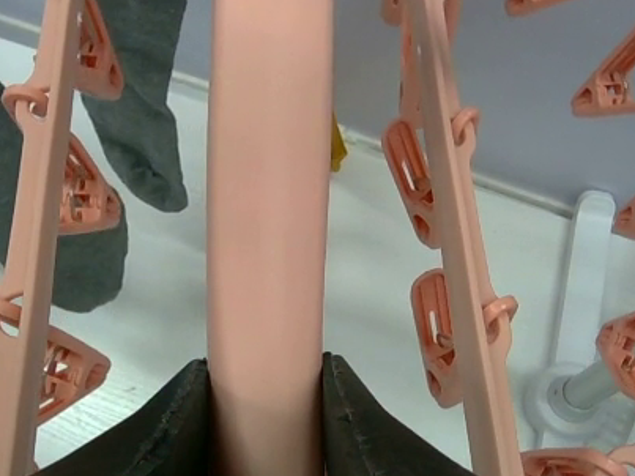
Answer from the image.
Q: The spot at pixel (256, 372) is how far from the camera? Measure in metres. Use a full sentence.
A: The range from the camera to the spot at pixel (256, 372) is 0.123 metres.
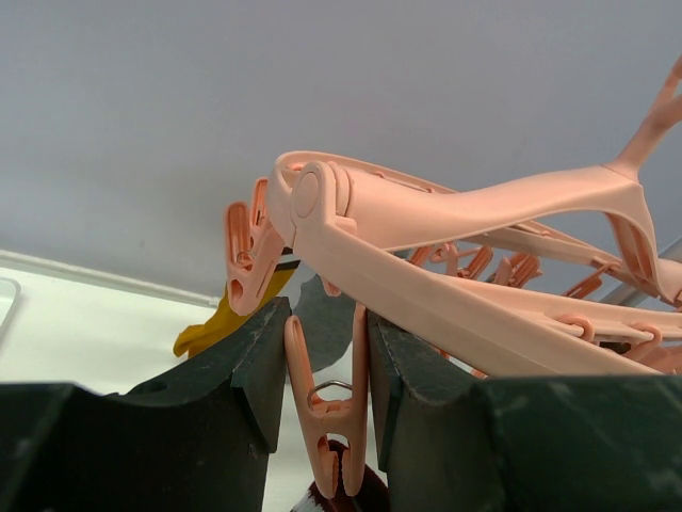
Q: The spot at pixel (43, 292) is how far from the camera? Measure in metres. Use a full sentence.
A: The range from the camera to the spot at pixel (43, 292) is 0.435 metres.
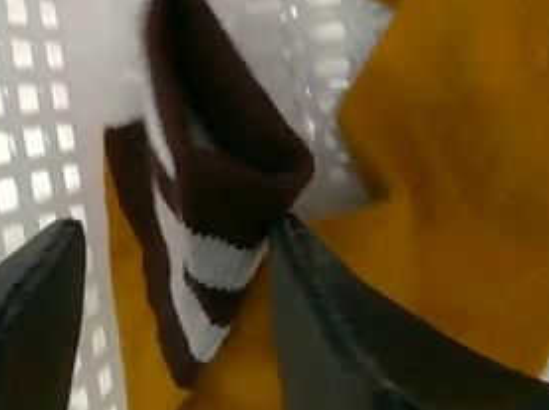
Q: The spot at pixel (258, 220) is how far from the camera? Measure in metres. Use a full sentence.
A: The range from the camera to the spot at pixel (258, 220) is 0.157 metres.
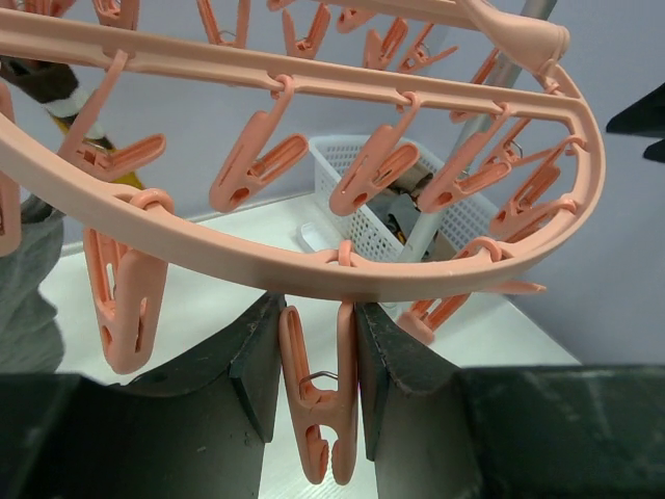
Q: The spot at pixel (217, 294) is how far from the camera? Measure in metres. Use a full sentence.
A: The range from the camera to the spot at pixel (217, 294) is 0.509 metres.
